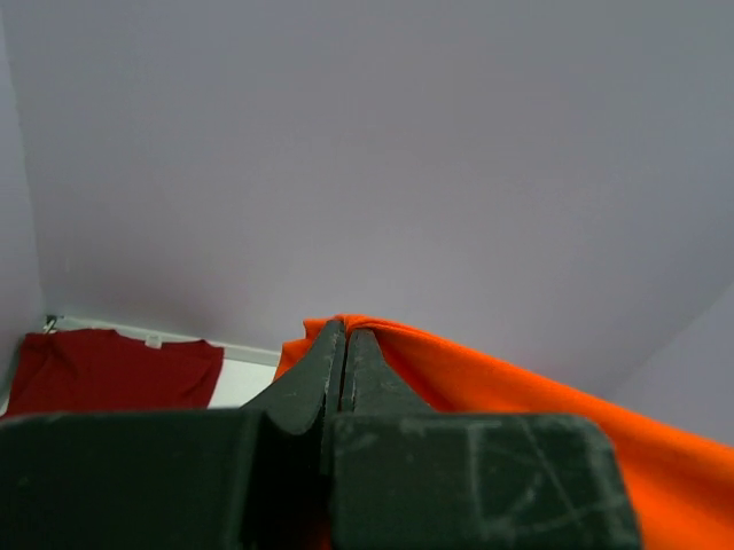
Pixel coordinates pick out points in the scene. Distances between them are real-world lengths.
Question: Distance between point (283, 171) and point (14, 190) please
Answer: About 36.1 cm.

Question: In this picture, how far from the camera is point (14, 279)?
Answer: About 64.9 cm.

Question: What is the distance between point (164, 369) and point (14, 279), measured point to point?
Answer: About 24.9 cm.

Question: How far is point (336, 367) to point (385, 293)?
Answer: About 69.9 cm.

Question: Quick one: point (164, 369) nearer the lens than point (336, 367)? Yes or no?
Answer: No.

